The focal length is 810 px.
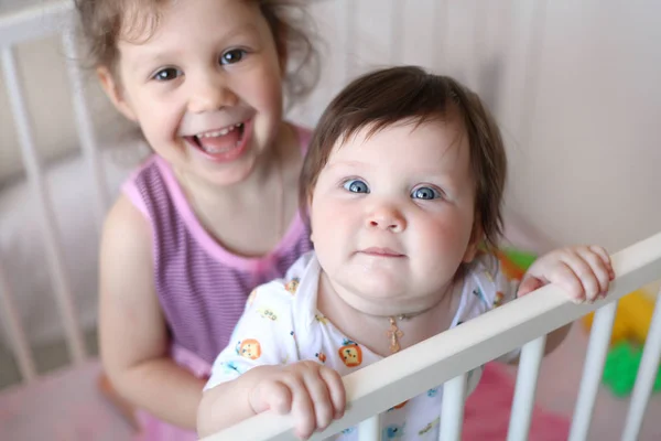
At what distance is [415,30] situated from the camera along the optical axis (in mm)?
1422

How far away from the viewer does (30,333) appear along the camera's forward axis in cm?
141

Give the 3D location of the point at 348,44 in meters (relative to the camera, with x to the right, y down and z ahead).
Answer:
(0.03, -0.27, 1.26)

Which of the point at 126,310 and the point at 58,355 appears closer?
the point at 126,310

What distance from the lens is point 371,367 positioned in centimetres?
54

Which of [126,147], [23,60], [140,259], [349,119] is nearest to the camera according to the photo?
[349,119]

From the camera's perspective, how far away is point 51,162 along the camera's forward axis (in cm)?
158

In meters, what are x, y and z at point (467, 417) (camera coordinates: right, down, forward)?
(0.17, 0.24, 0.99)

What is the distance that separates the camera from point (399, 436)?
75 cm

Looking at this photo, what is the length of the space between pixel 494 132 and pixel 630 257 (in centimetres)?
18

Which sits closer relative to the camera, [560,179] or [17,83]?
[17,83]

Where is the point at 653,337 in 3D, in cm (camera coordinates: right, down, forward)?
(27, 10, 68)

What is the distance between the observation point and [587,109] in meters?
1.25

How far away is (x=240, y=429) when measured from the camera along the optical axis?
50 centimetres

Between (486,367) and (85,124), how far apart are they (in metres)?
0.62

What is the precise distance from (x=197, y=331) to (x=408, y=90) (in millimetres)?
443

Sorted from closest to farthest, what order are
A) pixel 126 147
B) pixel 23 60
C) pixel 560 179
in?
pixel 126 147
pixel 560 179
pixel 23 60

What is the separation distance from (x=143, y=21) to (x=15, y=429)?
0.64 meters

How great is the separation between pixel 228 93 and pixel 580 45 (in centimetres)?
66

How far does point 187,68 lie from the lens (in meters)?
0.78

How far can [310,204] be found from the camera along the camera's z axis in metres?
0.78

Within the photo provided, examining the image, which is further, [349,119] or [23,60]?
[23,60]

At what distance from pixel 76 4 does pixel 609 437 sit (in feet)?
2.80
